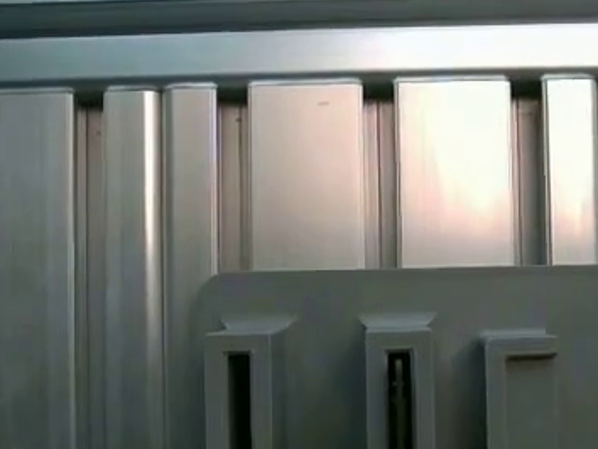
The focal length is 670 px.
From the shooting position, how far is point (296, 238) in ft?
0.59

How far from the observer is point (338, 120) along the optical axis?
0.18 m

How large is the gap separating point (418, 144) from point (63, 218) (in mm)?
98

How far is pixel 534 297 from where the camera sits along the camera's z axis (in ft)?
0.54

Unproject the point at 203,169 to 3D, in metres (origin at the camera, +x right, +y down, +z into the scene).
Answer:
(-0.025, -0.015, 0.186)

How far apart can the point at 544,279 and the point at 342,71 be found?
7.7 cm

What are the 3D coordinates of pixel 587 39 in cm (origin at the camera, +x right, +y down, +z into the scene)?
(7.8, -5.0, 17.9)

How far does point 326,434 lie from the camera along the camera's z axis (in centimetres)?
16.9

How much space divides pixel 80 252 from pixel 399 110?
9.5 centimetres

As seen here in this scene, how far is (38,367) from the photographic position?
185 millimetres

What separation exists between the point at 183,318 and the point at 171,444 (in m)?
0.03

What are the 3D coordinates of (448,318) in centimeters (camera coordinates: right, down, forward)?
(3.8, 2.4, 16.7)

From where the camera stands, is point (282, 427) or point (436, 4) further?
point (436, 4)

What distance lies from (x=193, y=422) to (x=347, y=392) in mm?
42

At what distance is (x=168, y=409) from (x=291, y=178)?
0.230 ft

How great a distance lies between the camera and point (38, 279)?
187 millimetres

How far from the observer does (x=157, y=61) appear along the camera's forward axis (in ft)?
0.62

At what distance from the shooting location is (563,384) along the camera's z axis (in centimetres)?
16.2

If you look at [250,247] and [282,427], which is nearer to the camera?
[282,427]

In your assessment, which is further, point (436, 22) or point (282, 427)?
point (436, 22)

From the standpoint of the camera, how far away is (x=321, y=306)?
17.2 centimetres
